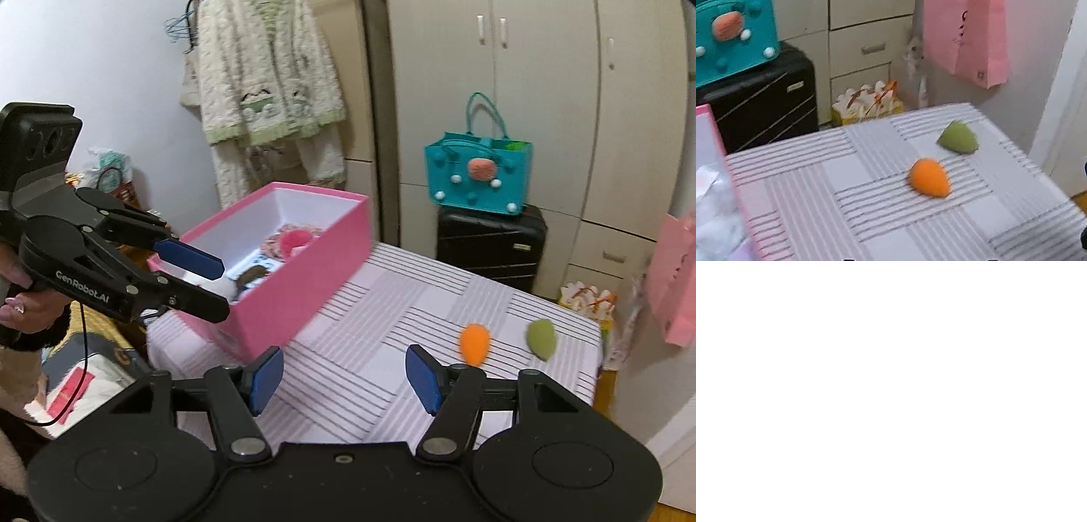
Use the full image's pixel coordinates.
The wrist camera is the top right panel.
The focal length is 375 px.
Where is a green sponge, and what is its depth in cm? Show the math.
Location: (957, 137)
Opposite edges: (945, 129), (976, 150)
Apparent span = √((976 - 945)² + (150 - 129)²) = 37 px
Physical span ≈ 5.0 cm
Distance = focal length × physical span / apparent span = 375 × 5.0 / 37 = 50.7 cm
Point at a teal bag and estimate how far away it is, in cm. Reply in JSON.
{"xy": [718, 32], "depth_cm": 69.4}
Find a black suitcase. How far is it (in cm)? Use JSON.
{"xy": [763, 97], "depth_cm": 86.8}
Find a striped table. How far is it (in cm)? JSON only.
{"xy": [913, 242], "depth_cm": 38.7}
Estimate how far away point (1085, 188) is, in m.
1.395
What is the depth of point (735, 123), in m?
0.854
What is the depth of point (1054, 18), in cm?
79.7
